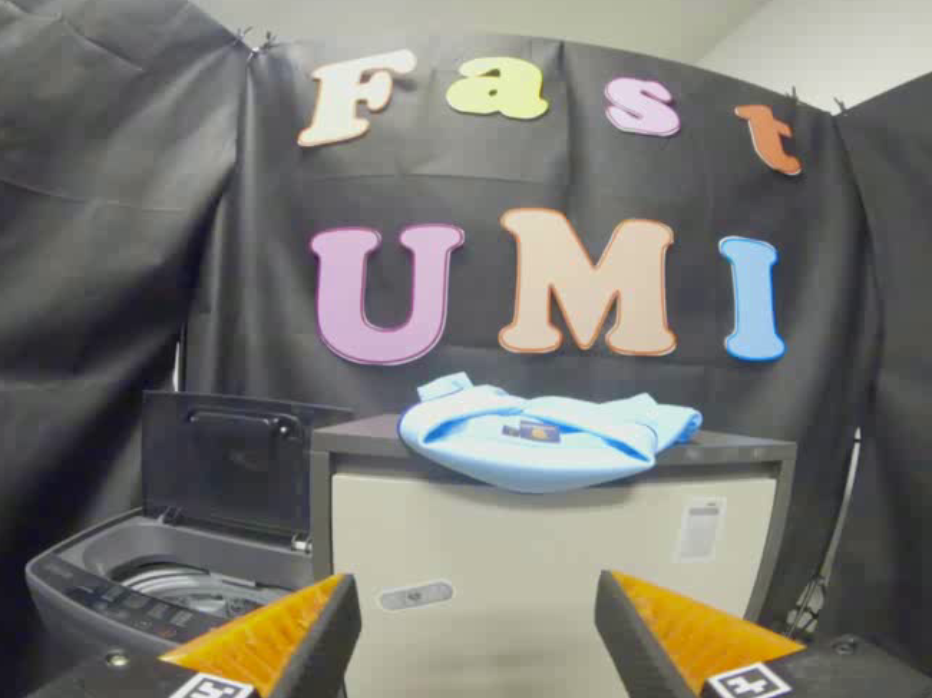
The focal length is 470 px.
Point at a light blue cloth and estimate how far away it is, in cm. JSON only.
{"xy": [605, 437], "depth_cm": 31.3}
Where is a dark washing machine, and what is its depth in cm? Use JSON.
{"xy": [184, 563], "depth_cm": 53.8}
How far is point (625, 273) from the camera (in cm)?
83.1
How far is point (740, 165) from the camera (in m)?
0.864
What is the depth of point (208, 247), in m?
0.800
